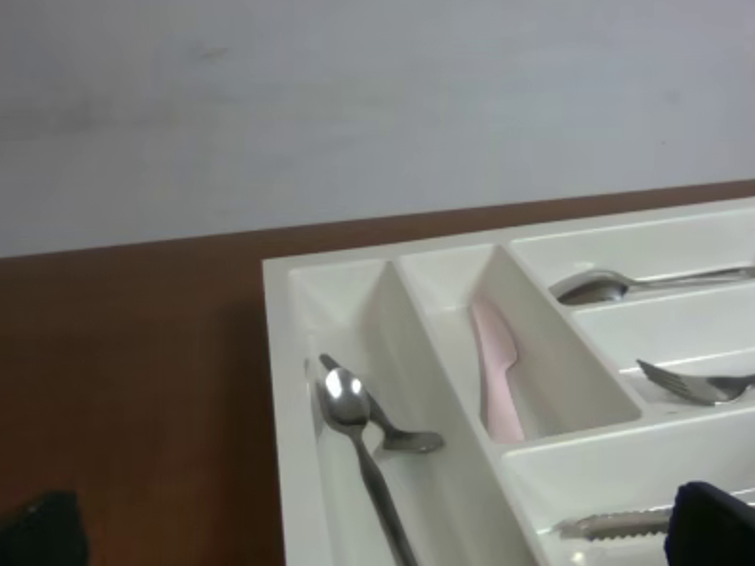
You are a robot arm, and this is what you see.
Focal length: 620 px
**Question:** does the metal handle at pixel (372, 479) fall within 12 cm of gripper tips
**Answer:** no

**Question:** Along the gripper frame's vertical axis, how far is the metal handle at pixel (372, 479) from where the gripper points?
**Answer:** 15.7 cm down

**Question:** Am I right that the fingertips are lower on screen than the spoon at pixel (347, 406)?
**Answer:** yes

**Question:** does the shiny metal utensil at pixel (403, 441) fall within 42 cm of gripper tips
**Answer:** yes

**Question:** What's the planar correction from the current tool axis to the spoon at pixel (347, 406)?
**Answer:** 1.9 cm to the left / 14.5 cm down

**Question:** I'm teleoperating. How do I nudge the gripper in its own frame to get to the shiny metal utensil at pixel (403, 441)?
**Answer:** 1.3 cm to the right / 15.1 cm down / 20.5 cm forward

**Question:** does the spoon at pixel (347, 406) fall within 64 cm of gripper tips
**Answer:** yes

